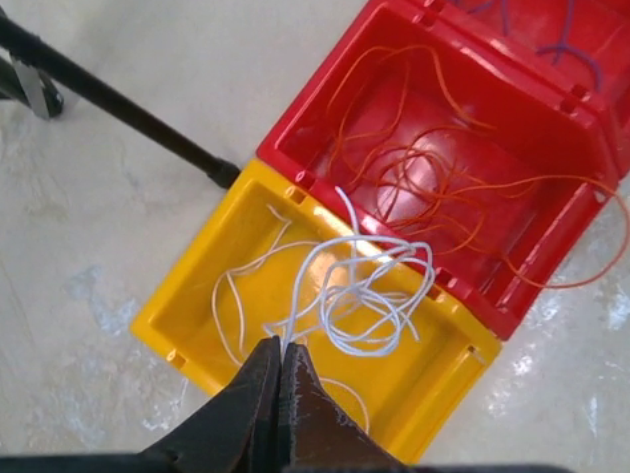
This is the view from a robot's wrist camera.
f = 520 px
Prompt: How far from the surface at 69,409 is the yellow bin located at 184,328? Reply in plain English.
Response: Approximately 127 mm.

Prompt: Compute the depth of the yellow bin located at 184,328 in camera coordinates. Reply in plain English.
Response: That's 311 mm.

Prompt: From the camera, how far is the surface at 416,389? Reply in plain English.
Response: 314 mm or so.

Prompt: Depth reading at the surface at 64,427? Reply in plain English.
Response: Somewhere near 358 mm.

